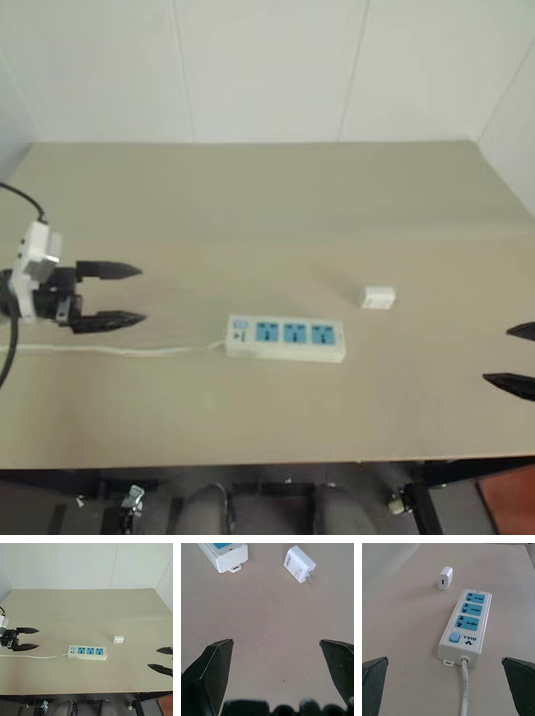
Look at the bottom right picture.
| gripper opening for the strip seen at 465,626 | 6 cm. |
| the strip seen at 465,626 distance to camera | 26 cm. |
